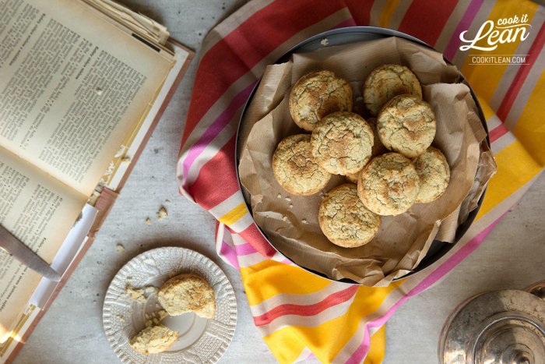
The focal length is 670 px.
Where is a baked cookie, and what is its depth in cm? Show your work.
Location: (373, 150)
Edge pixels: (356, 183), (376, 119)
Size in pixels = √((376 - 356)² + (183 - 119)²) = 67 px
True size ≈ 6.2 cm
Depth = focal length · true size / size in pixels = 670 · 6.2 / 67 = 62.0 cm
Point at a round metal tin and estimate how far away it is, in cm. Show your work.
Location: (342, 40)
Edge pixels: (318, 33), (433, 263)
Size in pixels = √((433 - 318)² + (263 - 33)²) = 257 px
True size ≈ 24.1 cm
Depth = focal length · true size / size in pixels = 670 · 24.1 / 257 = 62.8 cm
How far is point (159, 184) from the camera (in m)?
0.727
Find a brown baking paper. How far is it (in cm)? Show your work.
Location: (395, 229)
Edge pixels: (251, 203), (479, 121)
Size in pixels = √((479 - 251)² + (203 - 121)²) = 242 px
True size ≈ 22.7 cm
Depth = focal length · true size / size in pixels = 670 · 22.7 / 242 = 62.8 cm
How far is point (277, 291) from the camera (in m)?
0.706
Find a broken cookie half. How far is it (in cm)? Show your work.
Location: (188, 296)
Edge pixels: (159, 291), (215, 302)
Size in pixels = √((215 - 159)² + (302 - 291)²) = 57 px
True size ≈ 6.0 cm
Depth = focal length · true size / size in pixels = 670 · 6.0 / 57 = 70.5 cm
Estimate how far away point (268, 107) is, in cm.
62.5
